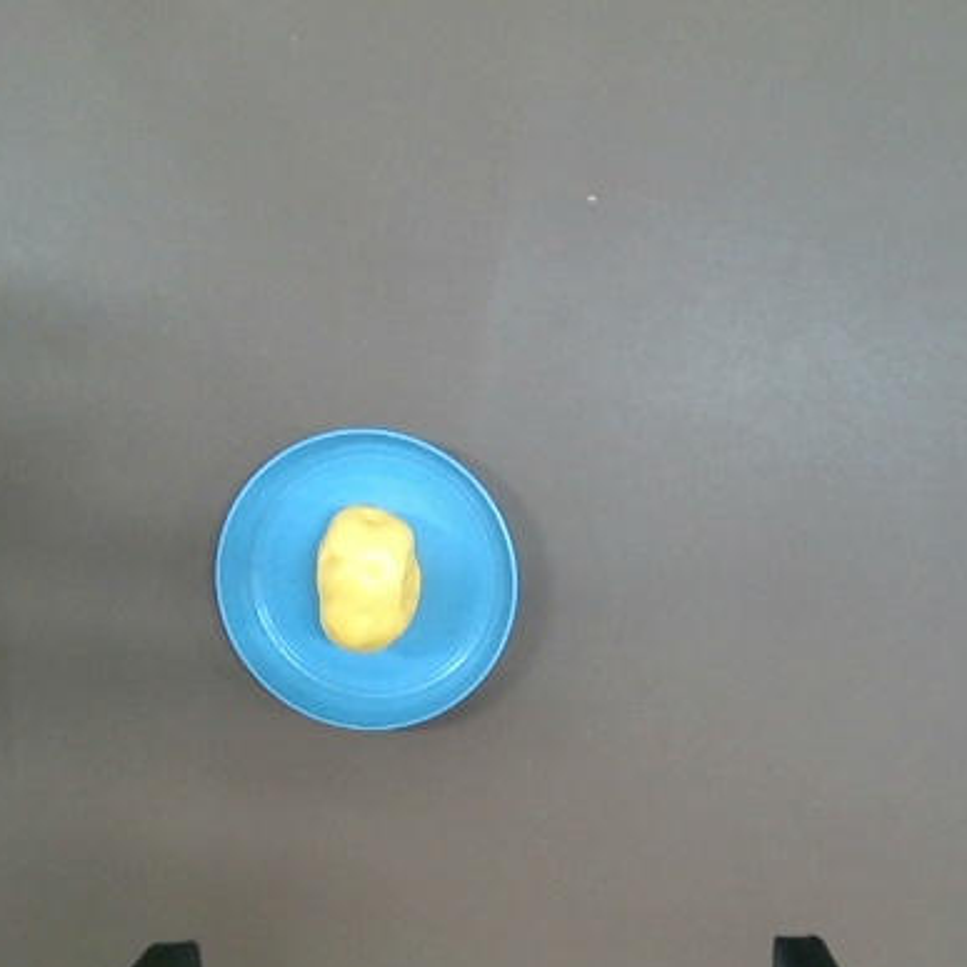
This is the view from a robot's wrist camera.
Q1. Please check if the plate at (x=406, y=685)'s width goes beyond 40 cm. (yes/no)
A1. No.

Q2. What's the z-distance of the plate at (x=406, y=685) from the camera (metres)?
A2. 0.657

